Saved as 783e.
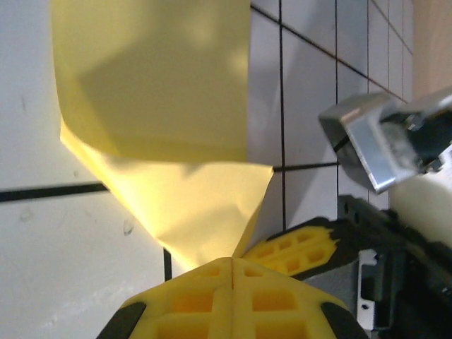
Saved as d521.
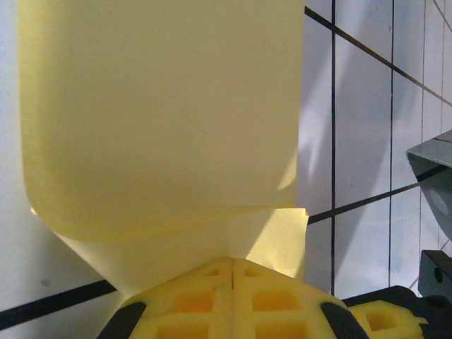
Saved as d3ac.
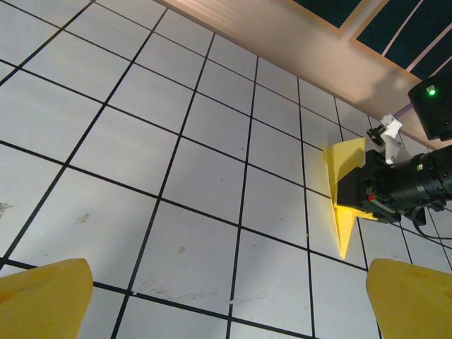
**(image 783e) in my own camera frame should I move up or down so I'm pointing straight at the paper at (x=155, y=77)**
Up.

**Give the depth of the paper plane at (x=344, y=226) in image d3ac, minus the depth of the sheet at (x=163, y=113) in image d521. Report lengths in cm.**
31 centimeters.

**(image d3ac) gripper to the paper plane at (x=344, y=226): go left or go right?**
Right.

